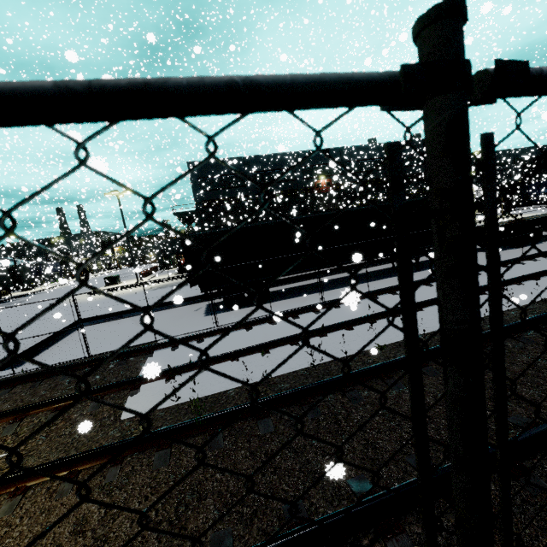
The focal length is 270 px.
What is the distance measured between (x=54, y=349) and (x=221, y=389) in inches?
410

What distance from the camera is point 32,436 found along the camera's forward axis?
1.10 ft

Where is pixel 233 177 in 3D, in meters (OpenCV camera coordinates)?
(-5.96, -14.41, 41.00)

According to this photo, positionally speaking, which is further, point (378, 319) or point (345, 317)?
point (345, 317)

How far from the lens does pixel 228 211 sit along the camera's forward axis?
41.2 m

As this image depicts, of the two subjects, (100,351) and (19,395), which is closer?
(19,395)

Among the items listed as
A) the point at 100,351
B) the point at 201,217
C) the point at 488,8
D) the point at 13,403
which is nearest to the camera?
the point at 488,8

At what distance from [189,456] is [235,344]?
3.87 metres

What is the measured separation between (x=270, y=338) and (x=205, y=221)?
35.5 metres

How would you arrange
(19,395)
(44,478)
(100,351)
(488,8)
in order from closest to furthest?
(44,478)
(488,8)
(19,395)
(100,351)

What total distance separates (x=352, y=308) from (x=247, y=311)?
7.28m

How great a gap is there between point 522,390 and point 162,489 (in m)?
5.14

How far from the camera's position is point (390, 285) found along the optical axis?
517 inches

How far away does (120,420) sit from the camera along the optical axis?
16.7ft

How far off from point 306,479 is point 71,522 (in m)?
2.71

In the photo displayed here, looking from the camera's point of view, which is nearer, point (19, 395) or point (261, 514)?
point (261, 514)

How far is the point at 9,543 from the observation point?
298 centimetres

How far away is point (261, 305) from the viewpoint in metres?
0.39

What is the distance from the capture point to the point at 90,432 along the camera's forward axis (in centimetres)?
488

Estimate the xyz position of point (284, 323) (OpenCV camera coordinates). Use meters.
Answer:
(0.34, 1.58, 8.65)

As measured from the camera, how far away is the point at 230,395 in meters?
5.25

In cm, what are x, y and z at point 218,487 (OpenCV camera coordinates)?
(-65, 253, 324)

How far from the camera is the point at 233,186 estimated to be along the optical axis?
135 ft
